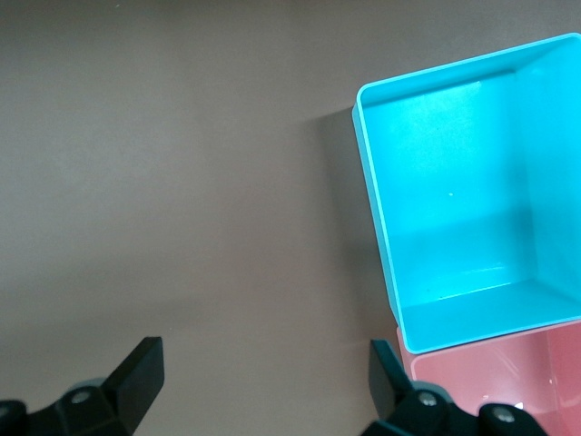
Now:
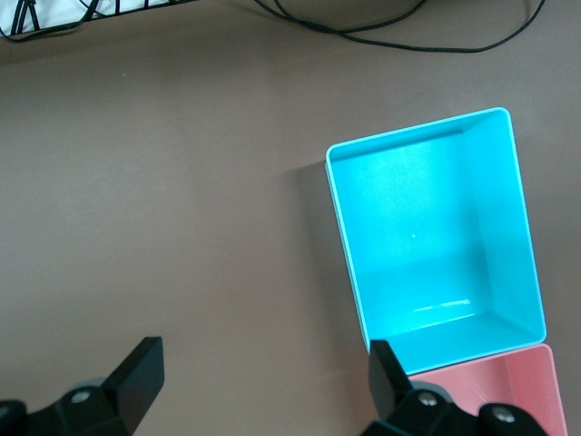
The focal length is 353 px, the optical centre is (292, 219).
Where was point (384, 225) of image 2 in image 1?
[418, 182]
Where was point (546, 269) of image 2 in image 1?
out of view
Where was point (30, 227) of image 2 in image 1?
[25, 186]
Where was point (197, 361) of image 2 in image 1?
[211, 329]
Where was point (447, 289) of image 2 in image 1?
[485, 254]
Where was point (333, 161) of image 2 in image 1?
[364, 106]
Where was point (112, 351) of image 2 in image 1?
[121, 318]
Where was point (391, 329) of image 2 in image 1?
[421, 297]
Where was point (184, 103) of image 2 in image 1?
[189, 40]
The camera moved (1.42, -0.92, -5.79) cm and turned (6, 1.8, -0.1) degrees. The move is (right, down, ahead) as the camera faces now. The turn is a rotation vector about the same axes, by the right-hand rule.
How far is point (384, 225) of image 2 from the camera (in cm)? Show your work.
In image 1: (418, 182)
Lens distortion: small
Without the rotation = (418, 182) rotated by (-6, -1.8, 0.1) degrees = (405, 220)
Parallax in x = 405 - 384 = 21 px
Pixels from centre = 405 - 292 = 113 px
Depth = (focal length * move right - pixels from centre * move ahead) / parallax = (353 * 1.42 - 113 * (-5.79)) / 21 = (501.26 - (-654.27)) / 21 = 1155.53 / 21 = 55.0 cm
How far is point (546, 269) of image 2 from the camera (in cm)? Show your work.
In image 1: out of view, so can't triangulate
Estimated depth ≈ 56.6 cm
